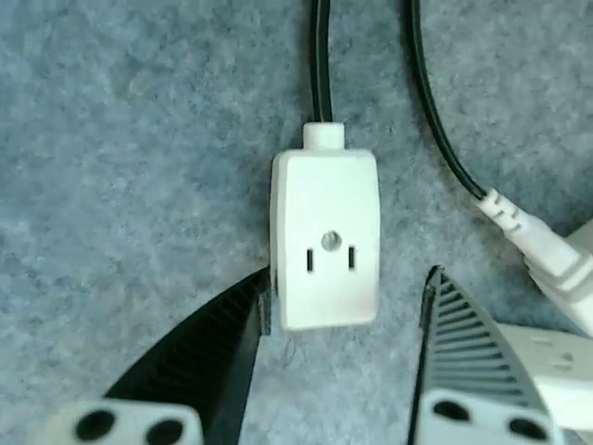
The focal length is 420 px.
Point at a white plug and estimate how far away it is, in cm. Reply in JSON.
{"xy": [324, 199], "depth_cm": 11.7}
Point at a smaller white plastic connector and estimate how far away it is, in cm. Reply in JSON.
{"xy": [557, 359], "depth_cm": 14.2}
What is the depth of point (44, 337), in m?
0.14
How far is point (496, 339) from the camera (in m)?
0.10
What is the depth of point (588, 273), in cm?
12.7
